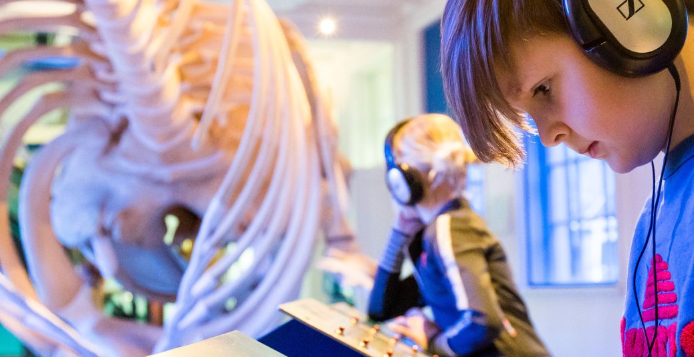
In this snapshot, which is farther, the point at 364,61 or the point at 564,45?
the point at 364,61

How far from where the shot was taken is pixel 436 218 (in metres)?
1.94

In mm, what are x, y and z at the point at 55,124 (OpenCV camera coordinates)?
(-2474, -456, 7648)

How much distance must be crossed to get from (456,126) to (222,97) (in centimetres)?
100

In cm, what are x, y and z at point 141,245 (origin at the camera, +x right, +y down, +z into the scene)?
(-70, 23, 303)

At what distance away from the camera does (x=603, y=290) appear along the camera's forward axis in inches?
209

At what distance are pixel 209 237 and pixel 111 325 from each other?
1.72ft

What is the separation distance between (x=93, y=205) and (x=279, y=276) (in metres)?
0.67

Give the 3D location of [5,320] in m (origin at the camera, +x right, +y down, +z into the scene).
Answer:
(-0.97, 0.40, 2.55)

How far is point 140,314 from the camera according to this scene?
21.0ft

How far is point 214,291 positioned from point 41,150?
79cm

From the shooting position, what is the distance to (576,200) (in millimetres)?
5961

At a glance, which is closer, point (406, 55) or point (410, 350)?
point (410, 350)

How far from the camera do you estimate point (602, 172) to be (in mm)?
5607

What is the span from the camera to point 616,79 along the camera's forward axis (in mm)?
726

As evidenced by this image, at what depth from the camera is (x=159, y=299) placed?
128 inches

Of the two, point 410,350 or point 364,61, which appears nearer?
point 410,350

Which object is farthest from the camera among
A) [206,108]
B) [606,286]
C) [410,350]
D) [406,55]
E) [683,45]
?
[406,55]

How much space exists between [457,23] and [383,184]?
6.72 m

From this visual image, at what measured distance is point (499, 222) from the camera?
21.5 ft

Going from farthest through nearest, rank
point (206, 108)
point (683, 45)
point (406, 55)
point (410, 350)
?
point (406, 55)
point (206, 108)
point (410, 350)
point (683, 45)

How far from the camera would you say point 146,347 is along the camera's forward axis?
2.77m

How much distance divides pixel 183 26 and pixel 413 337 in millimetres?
1247
